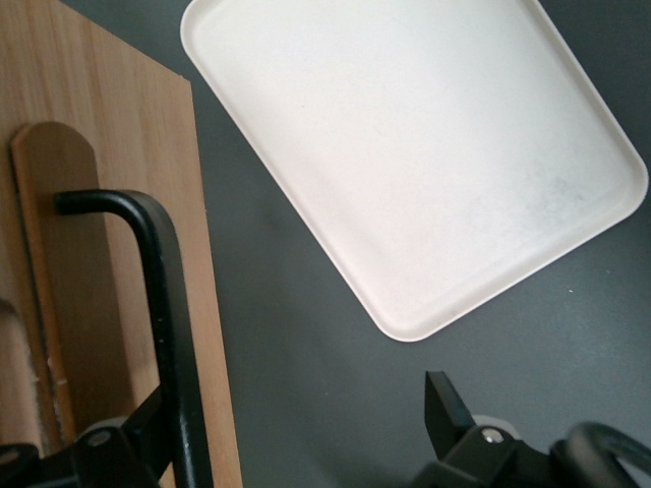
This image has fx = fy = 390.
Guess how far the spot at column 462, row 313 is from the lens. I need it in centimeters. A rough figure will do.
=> 38 cm from the camera.
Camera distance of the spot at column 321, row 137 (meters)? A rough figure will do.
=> That's 0.37 m.
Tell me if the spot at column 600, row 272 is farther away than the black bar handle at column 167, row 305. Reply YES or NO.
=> YES.
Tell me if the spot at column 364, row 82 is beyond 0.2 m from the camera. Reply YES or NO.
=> YES.
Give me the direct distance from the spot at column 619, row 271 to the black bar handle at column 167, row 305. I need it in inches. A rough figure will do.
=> Approximately 16 in.
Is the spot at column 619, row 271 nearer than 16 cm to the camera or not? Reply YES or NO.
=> NO.
